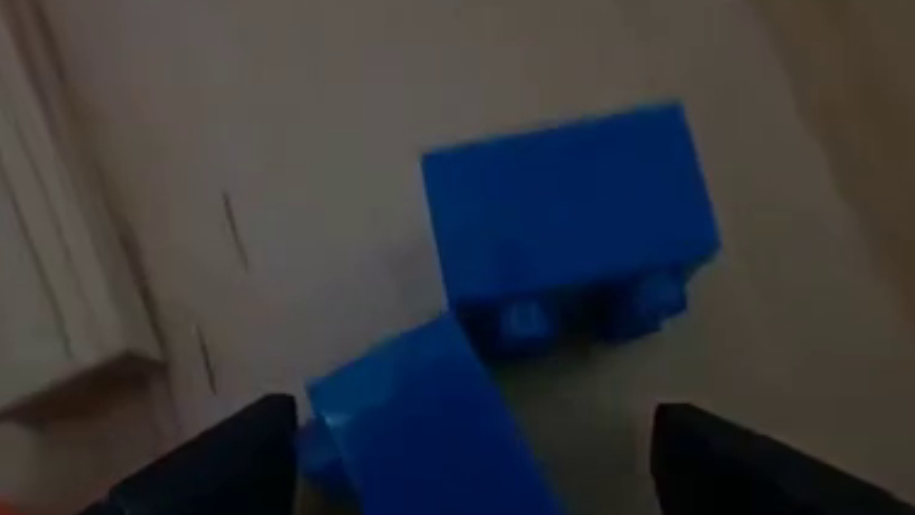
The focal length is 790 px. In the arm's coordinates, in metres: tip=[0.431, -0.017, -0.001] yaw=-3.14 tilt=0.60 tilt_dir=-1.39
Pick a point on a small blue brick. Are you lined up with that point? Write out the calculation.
Small blue brick: pixel (447, 477)
Where the gripper would land if lowered vertically: (486, 426)
Offset right in the image ≈ -0.003 m
Offset up in the image ≈ -0.007 m
Image right, in the arm's axes = (cos(yaw), sin(yaw)) = (cos(-3.14), sin(-3.14)) = (-1.000, -0.002)
Image up, in the arm's axes = (-sin(yaw), cos(yaw)) = (0.002, -1.000)
Move = offset right × image right + offset up × image up = -0.003 × (-1.000, -0.002) + (-0.007) × (0.002, -1.000) = (0.003, 0.007) m
Goal = tip + move = (0.431, -0.017) + (0.003, 0.007) = (0.434, -0.010) m
Distance to move = √(0.003² + 0.007²) = 0.008 m
Lined up (within 0.02 m)? 0.008 < 0.02, so yes
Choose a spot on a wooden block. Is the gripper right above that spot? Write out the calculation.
Wooden block: pixel (15, 193)
Where the gripper would land if lowered vertically: (486, 426)
Offset right in the image ≈ -0.068 m
Offset up in the image ≈ 0.033 m
Image right, in the arm's axes = (cos(yaw), sin(yaw)) = (cos(-3.14), sin(-3.14)) = (-1.000, -0.002)
Image up, in the arm's axes = (-sin(yaw), cos(yaw)) = (0.002, -1.000)
Move = offset right × image right + offset up × image up = -0.068 × (-1.000, -0.002) + 0.033 × (0.002, -1.000) = (0.068, -0.033) m
Goal = tip + move = (0.431, -0.017) + (0.068, -0.033) = (0.499, -0.050) m
Distance to move = √(0.068² + (-0.033)²) = 0.076 m
Lined up (within 0.02 m)? 0.076 ≥ 0.02, so no
